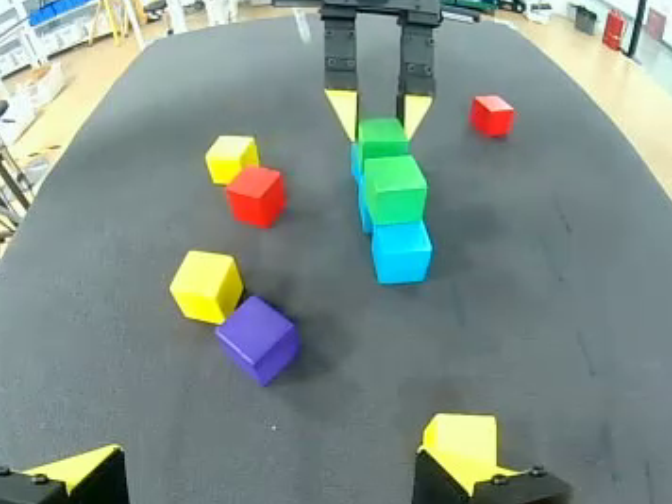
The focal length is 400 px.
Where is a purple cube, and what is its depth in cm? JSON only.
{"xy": [257, 335], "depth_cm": 19.8}
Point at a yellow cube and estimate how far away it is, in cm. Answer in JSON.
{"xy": [206, 287], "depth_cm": 21.7}
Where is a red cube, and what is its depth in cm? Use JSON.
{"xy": [257, 193], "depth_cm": 25.7}
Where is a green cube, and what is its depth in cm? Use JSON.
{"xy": [395, 185], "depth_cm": 20.4}
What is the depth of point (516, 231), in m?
0.25
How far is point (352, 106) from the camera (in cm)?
22.9
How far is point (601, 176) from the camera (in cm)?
27.6
